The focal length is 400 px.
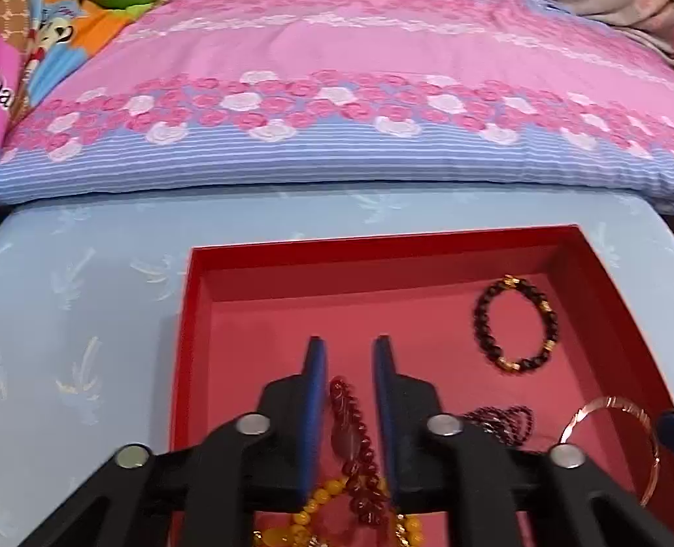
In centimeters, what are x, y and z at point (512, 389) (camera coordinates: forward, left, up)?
(20.8, -9.9, -6.8)

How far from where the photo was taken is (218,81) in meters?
0.36

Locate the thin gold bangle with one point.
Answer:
(617, 440)

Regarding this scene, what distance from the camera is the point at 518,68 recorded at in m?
0.44

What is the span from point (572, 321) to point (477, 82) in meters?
0.29

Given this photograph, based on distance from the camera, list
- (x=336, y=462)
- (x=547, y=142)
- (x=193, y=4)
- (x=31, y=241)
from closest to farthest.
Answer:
(x=336, y=462), (x=31, y=241), (x=547, y=142), (x=193, y=4)

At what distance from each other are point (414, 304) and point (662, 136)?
440 mm

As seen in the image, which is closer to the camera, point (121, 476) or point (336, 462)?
point (121, 476)

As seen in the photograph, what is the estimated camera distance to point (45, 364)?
0.675 feet

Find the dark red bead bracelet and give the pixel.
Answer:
(355,459)

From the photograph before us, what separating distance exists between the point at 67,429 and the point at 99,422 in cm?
2.3

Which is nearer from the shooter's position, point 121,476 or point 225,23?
point 121,476

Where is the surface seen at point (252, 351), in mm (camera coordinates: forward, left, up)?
(220, 47, -44)

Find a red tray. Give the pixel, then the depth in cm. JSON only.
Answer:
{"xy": [192, 342], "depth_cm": 18.7}

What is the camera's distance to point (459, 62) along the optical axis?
0.43 m

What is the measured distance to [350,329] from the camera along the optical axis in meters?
0.23

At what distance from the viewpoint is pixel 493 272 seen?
24.9 cm

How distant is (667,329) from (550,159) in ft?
0.58

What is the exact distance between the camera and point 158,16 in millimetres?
530

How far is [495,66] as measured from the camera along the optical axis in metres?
0.43
